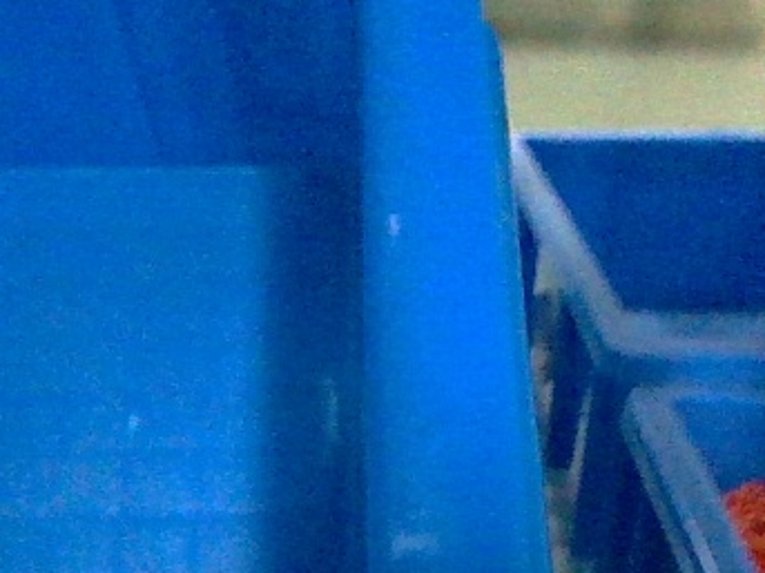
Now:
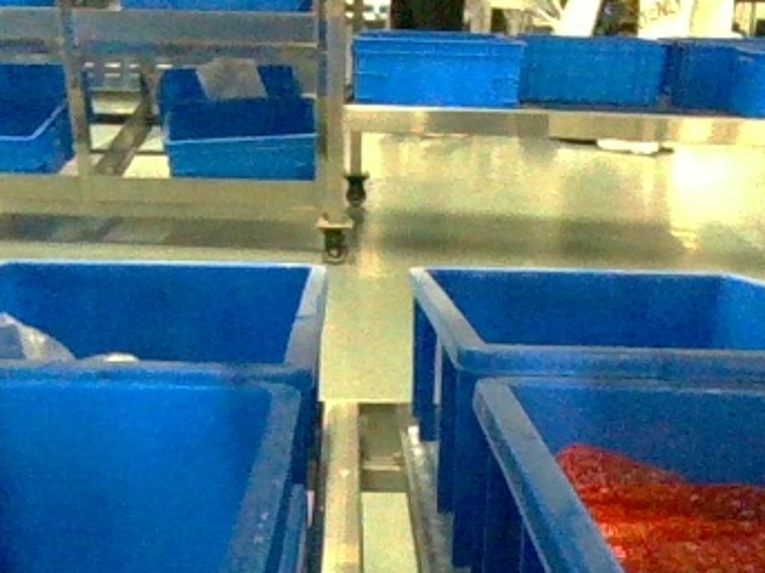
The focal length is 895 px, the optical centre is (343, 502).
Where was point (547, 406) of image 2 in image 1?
[718, 430]
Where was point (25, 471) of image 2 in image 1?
hidden
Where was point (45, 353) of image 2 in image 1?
hidden
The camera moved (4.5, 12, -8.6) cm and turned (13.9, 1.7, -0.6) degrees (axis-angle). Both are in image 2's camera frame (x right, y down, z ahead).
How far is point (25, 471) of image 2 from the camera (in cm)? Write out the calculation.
Match in image 1: hidden, so can't triangulate
Estimated depth ≈ 49.8 cm
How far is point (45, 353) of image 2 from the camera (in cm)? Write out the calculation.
Match in image 1: hidden, so can't triangulate
Estimated depth ≈ 72.4 cm
